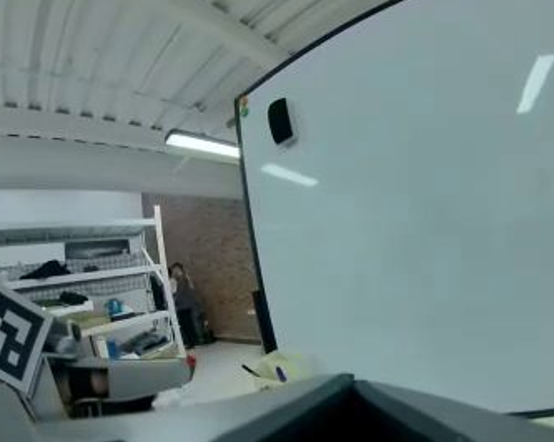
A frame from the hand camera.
Is it the spot at pixel (270,308) or the spot at pixel (177,346) that's farther from the camera?
Answer: The spot at pixel (177,346)
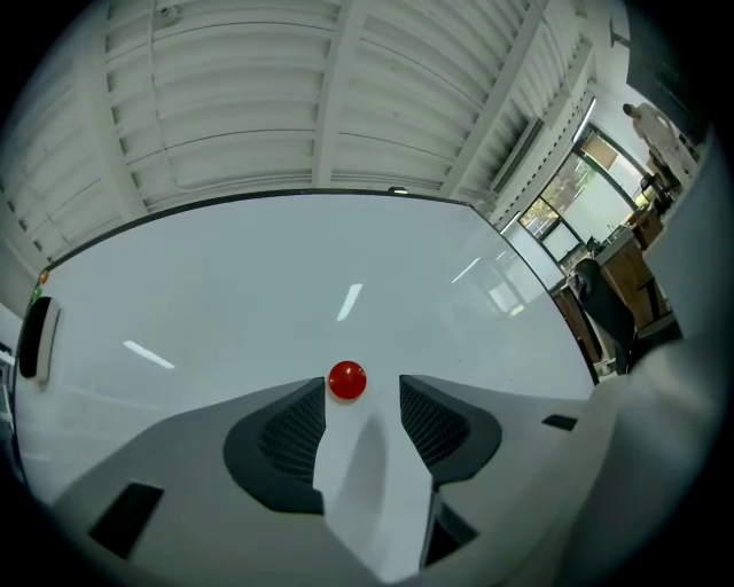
Is it the spot at pixel (359,146) or the spot at pixel (325,354) that's farther from the camera?
Answer: The spot at pixel (359,146)
